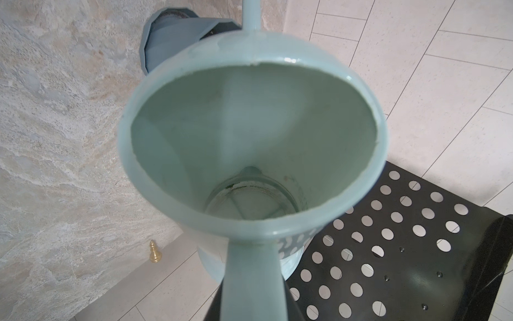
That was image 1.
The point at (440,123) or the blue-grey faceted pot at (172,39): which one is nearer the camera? The blue-grey faceted pot at (172,39)
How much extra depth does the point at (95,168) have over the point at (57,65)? Approx. 69 millimeters
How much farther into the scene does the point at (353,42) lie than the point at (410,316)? Approx. 134 millimeters
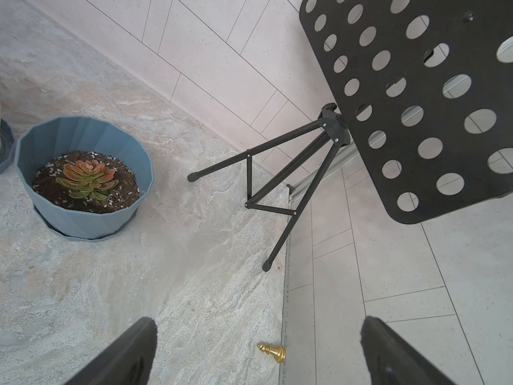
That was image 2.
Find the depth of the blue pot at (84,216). Approx. 250 millimeters
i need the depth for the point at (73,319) Approx. 284 millimeters
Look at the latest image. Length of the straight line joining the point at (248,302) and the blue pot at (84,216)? Approx. 330 millimeters
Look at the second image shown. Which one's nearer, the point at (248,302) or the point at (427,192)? The point at (427,192)
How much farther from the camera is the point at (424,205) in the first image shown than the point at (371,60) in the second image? 103 millimeters
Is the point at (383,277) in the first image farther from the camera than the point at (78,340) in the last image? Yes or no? Yes
